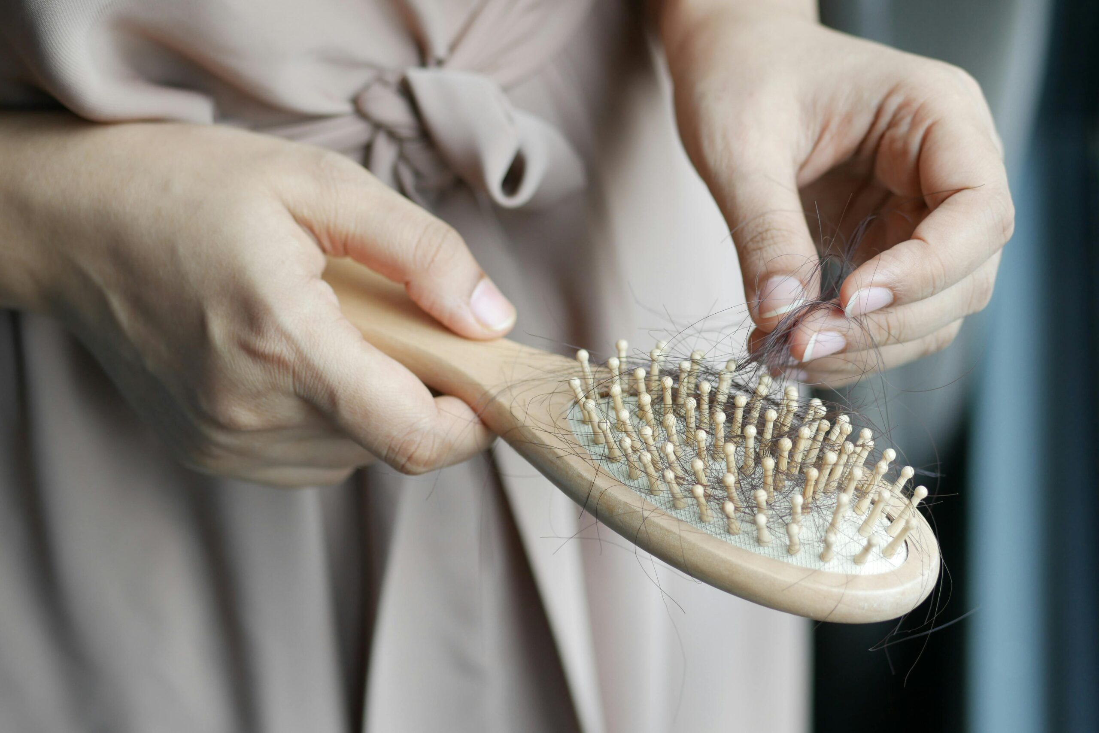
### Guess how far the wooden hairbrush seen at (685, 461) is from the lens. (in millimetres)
Close to 220 millimetres.

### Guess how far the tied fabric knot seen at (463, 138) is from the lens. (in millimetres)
Close to 258 millimetres.

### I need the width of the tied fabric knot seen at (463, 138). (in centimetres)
roughly 4.3 centimetres

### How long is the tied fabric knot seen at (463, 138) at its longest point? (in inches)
It comes to about 3.0 inches.

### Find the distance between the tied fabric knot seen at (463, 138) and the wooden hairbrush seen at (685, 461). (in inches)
About 4.7 inches, straight-line.

